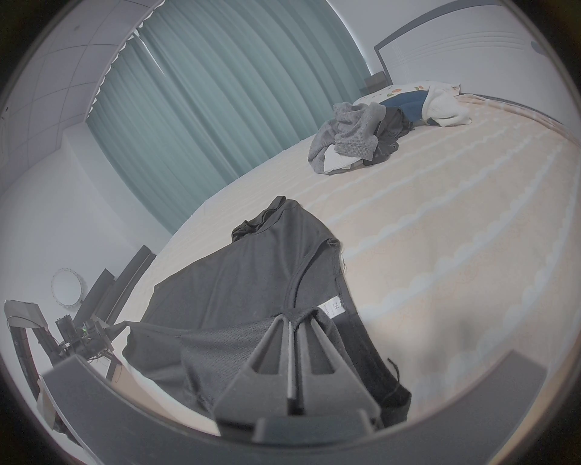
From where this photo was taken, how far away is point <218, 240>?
roughly 0.440 m
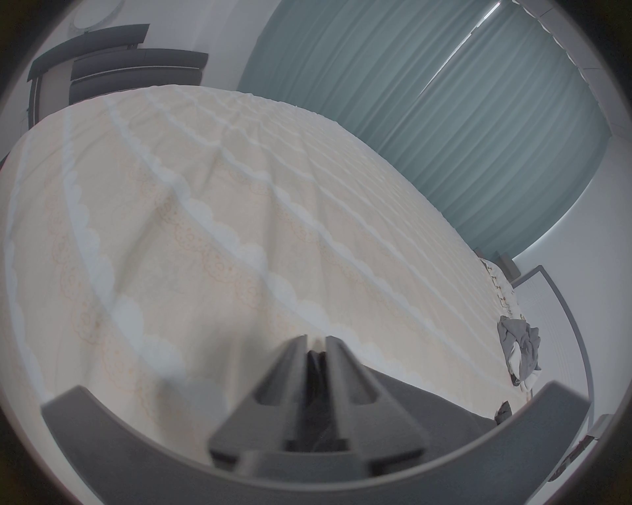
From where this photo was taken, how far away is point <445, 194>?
roughly 1.126 m
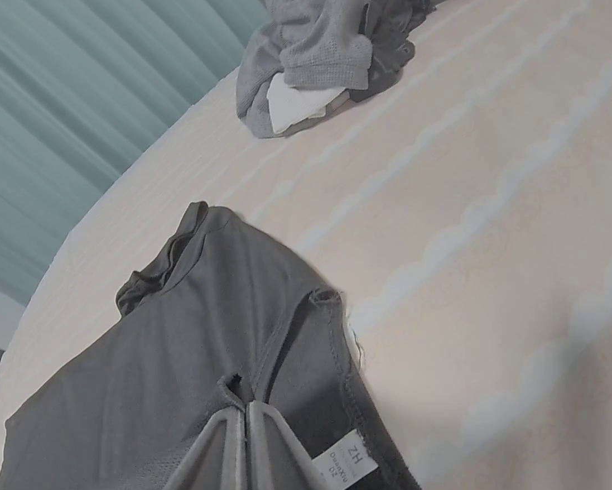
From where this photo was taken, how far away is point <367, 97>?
roughly 0.299 m
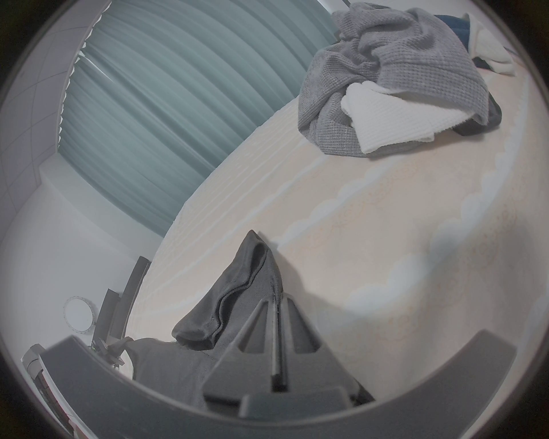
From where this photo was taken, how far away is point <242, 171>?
roughly 0.396 m
